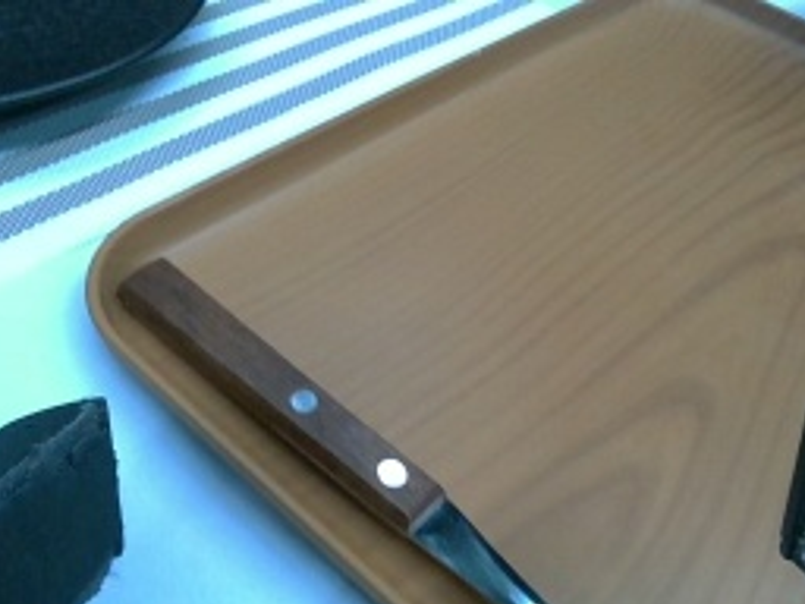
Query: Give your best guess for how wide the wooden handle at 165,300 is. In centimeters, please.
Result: 1.4
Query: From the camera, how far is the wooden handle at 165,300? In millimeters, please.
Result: 176
